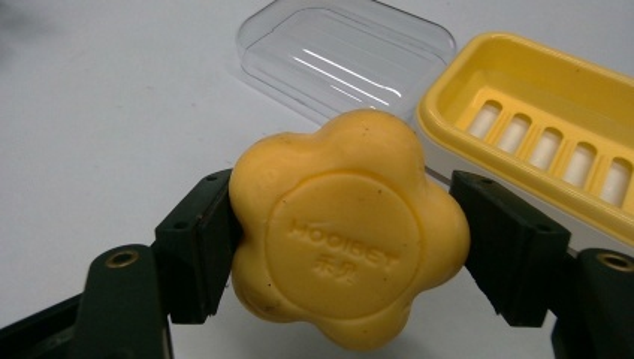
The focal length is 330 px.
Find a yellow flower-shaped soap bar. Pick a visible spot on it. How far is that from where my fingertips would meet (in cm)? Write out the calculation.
Where the fingertips would meet: at (342, 198), depth ≈ 11.2 cm
Yellow flower-shaped soap bar: at (355, 241), depth ≈ 7.3 cm
Ahead = object depth - fingertip depth = 7.3 - 11.2 = -3.9 cm
Right of the fingertips ≈ 0.0 cm
Down from the fingertips ≈ 0.7 cm
Total distance = sqrt(ahead^2 + right^2 + down^2) = sqrt((-3.9)^2 + 0.0^2 + 0.7^2) = 4.0 cm
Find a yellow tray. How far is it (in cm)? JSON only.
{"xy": [525, 108], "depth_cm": 18.7}
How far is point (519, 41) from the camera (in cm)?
17.9
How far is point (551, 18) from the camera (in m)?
0.250
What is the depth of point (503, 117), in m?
0.186
